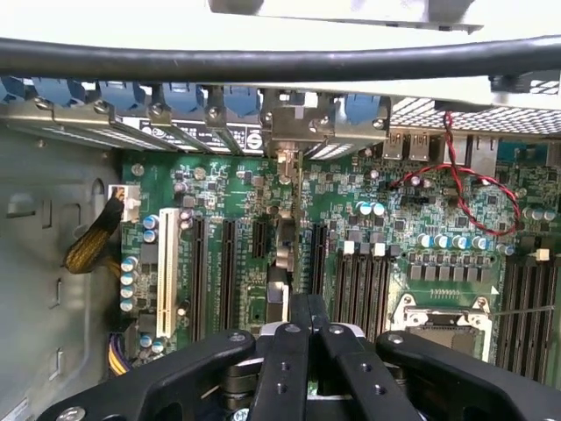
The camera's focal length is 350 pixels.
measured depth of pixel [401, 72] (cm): 7.7
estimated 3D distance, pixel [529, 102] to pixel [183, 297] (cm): 21.9
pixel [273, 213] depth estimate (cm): 24.0
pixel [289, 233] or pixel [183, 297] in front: pixel [289, 233]
